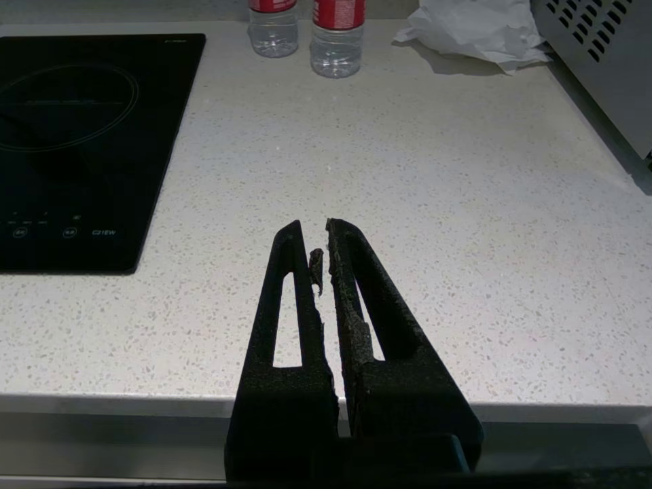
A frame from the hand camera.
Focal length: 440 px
Query: Can you tell how far the spot at (165, 287) is from the camera?
Result: 13.2 inches from the camera.
Query: What's the camera's distance to the spot at (321, 83)?
Result: It's 21.2 inches away.
Query: quick q: the spot at (530, 24) under 10 inches from the cam?
Result: no
Query: Where along the depth axis is the spot at (480, 308), counting from the camera?
Result: About 13.4 inches.
Query: Need depth of the spot at (276, 138) from the camera.
Result: 18.2 inches or so.
Query: Guess how far the spot at (75, 185) is from the lens.
Result: 15.8 inches.
